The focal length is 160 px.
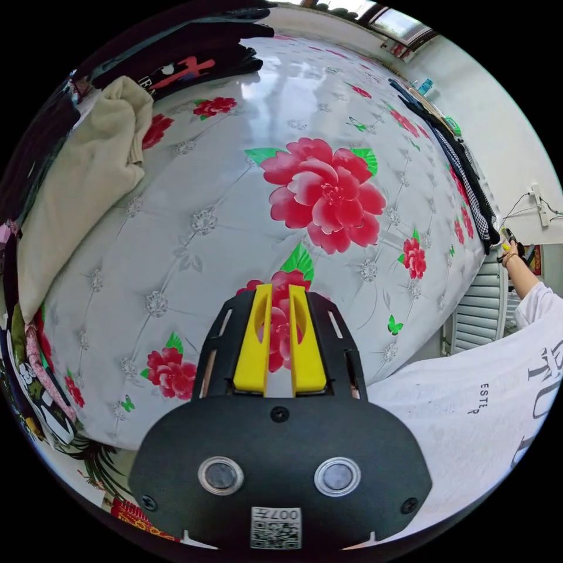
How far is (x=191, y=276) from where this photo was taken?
16.4cm

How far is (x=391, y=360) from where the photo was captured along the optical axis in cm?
21.3

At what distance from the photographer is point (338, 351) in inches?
2.89

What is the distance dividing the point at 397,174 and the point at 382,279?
218 millimetres

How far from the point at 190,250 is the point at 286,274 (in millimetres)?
112

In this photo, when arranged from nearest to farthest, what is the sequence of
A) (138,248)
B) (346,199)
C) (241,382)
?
1. (241,382)
2. (138,248)
3. (346,199)

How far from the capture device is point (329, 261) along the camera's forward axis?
0.636ft

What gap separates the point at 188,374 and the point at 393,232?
34.6cm

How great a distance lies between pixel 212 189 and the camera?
0.168m

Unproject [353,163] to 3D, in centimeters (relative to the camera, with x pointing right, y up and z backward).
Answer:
(11.1, 19.4, -20.5)

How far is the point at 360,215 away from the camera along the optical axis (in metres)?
0.203

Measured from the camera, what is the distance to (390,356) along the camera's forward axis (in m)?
0.212

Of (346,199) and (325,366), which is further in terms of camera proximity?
(346,199)

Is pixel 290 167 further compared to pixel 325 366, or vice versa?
pixel 290 167

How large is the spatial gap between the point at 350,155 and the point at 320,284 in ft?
0.728

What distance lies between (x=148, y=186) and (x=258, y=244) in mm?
176

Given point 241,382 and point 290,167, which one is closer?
point 241,382

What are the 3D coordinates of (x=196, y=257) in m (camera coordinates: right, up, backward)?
(-0.096, 0.032, -0.165)

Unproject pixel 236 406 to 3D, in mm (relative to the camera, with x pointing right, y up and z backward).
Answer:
(-16, -42, -47)

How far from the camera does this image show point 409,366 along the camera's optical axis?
21.2 cm

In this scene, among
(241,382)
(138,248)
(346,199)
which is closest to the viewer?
(241,382)

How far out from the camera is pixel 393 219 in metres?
0.216

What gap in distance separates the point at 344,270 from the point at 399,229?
0.135 meters
